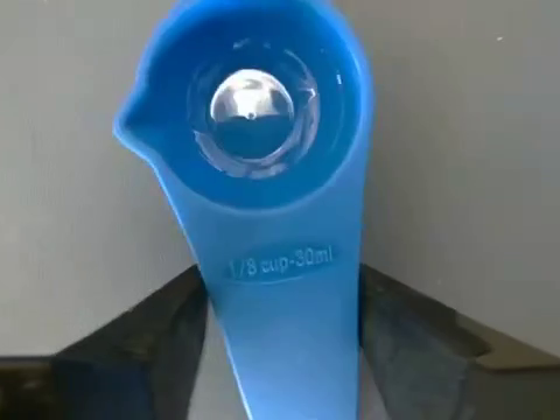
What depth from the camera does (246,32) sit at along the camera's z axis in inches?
3.20

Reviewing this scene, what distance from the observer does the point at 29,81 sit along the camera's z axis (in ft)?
0.328

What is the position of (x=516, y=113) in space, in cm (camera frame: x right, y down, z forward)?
(6.5, -2.7, 11.1)

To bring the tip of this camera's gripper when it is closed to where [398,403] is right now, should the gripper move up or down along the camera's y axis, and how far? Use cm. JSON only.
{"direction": "down", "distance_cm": 2.0}

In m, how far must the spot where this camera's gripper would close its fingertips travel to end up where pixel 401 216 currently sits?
0.039

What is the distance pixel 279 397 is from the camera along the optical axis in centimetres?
10.2

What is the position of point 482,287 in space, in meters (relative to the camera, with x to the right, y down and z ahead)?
(0.059, 0.023, 0.115)

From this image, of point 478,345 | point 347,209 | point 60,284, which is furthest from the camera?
point 60,284

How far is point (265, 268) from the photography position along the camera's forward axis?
3.45 inches

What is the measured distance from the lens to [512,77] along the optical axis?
4.32 inches

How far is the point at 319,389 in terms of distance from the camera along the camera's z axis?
0.334 ft

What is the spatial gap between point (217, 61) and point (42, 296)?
8.4 centimetres

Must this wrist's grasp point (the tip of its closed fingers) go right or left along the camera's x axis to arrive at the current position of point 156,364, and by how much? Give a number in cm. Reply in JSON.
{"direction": "left", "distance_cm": 2.1}

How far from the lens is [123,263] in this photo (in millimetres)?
106

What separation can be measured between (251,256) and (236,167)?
2.1 centimetres

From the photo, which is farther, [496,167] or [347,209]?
[496,167]

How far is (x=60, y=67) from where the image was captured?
0.100 metres

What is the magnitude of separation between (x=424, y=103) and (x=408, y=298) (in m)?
0.056

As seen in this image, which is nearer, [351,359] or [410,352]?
[410,352]

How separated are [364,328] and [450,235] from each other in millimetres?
39

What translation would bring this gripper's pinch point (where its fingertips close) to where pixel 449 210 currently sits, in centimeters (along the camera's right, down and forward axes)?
(4.8, -2.0, 0.2)

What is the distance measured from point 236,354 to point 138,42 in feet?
0.289

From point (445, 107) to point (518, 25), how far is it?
1.14 inches

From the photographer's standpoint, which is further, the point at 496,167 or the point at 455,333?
the point at 496,167

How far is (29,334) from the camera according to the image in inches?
4.18

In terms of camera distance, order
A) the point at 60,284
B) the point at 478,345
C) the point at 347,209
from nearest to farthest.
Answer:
the point at 478,345, the point at 347,209, the point at 60,284

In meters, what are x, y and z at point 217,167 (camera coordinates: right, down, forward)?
(-0.015, -0.010, 0.088)
